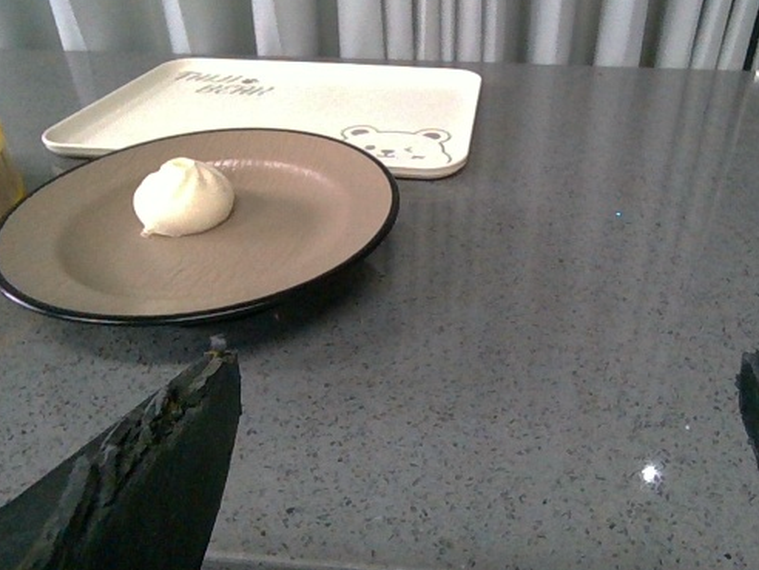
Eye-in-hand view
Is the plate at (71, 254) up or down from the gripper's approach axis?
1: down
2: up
1: down
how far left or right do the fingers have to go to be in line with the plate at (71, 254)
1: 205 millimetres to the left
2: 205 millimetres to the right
1: 205 millimetres to the left
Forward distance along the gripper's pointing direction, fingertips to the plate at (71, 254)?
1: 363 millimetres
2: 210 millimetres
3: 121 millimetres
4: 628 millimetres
2: 210 millimetres
